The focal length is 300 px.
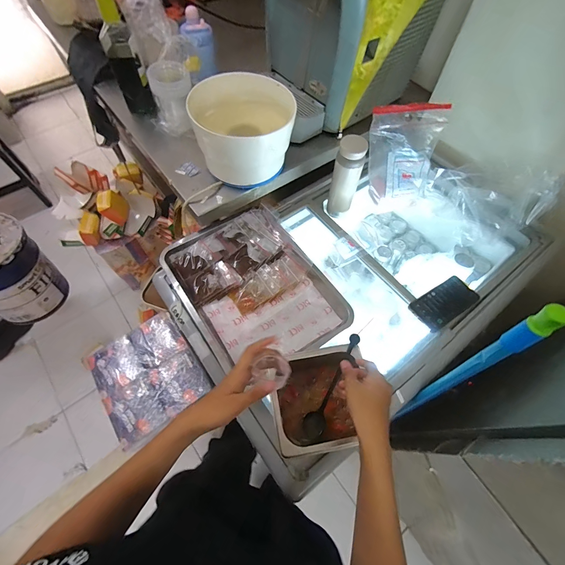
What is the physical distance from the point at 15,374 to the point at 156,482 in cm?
178.4

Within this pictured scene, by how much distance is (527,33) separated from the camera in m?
0.655

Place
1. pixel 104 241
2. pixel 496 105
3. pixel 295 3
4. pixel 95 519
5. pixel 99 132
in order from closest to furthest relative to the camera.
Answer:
pixel 95 519 → pixel 295 3 → pixel 496 105 → pixel 99 132 → pixel 104 241

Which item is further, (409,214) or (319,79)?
(409,214)

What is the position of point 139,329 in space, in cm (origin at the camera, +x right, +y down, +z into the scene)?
(-53.5, 17.7, 111.1)

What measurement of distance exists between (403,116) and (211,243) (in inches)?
22.03

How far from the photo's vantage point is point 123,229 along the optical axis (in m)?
1.312

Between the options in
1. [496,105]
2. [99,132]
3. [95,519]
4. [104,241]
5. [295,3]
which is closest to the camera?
[95,519]

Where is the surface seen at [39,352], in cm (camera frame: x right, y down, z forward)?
(-129.5, 37.4, 158.6)

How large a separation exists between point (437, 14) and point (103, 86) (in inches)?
37.26

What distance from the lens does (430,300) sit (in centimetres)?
68.7

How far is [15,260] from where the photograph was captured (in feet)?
3.444

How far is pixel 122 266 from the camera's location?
1435 mm

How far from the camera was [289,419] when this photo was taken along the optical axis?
541 mm

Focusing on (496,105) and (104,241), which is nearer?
(496,105)

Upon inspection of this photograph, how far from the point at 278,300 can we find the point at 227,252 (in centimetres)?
17.1

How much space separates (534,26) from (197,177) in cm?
81.1

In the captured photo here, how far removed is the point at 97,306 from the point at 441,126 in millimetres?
1753

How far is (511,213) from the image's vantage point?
78.1 cm

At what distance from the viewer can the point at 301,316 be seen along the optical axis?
67.5cm

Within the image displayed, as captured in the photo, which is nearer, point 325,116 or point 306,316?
point 306,316

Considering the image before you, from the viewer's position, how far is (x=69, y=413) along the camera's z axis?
1368 millimetres

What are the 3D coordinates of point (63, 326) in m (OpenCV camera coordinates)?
(-1.173, 0.235, 1.592)
